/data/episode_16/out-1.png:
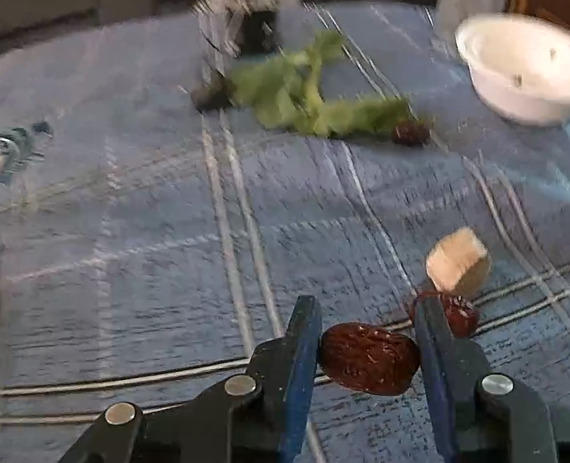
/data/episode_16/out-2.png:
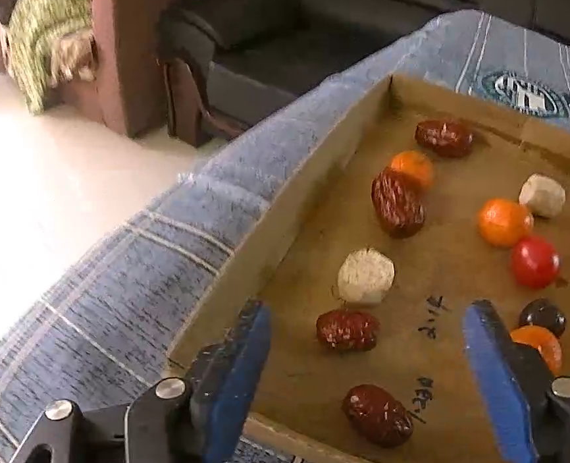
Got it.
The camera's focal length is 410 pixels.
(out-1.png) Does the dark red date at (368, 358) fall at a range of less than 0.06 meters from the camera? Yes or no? no
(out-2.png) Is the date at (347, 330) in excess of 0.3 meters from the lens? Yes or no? no
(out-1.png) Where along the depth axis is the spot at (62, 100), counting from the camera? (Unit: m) 0.361 meters
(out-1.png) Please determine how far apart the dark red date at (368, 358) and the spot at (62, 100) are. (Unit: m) 0.398 meters
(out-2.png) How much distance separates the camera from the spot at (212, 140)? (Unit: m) 1.537 meters
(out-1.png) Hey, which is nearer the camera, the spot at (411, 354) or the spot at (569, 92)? the spot at (411, 354)
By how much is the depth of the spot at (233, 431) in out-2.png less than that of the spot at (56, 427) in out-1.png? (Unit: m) 0.067 meters
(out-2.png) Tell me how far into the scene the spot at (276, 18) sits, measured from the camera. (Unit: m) 1.353 meters
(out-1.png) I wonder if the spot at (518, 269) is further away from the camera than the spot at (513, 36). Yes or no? no
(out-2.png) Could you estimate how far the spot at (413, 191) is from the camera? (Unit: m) 0.229 meters
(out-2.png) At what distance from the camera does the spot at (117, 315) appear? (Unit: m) 0.191 meters
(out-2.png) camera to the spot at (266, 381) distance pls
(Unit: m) 0.178 meters
